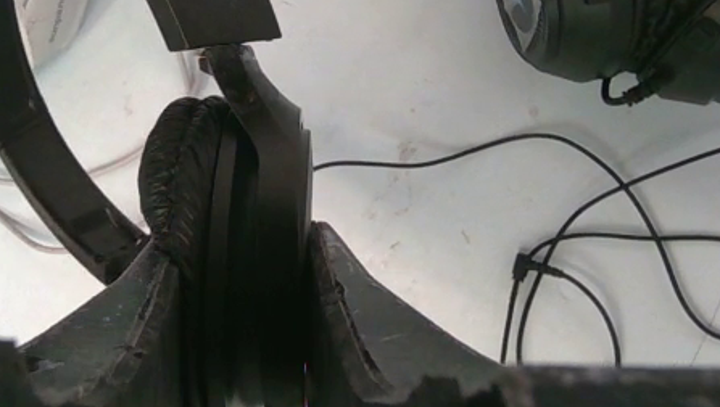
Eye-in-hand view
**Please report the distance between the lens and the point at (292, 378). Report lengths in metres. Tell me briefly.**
The camera sees the point at (292, 378) at a depth of 0.124 metres.

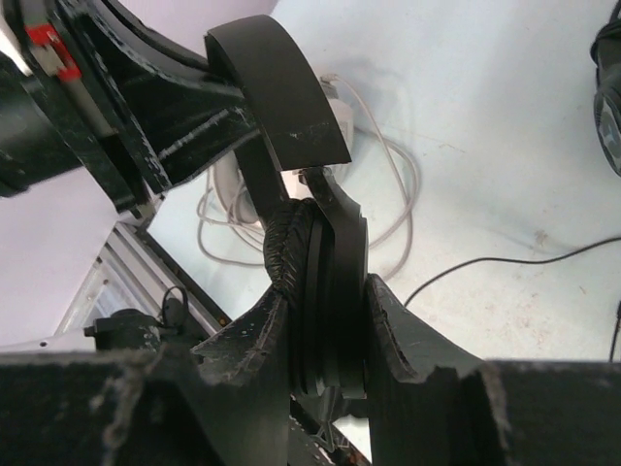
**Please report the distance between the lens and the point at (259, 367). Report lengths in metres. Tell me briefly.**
The camera sees the point at (259, 367) at a depth of 0.072 metres.

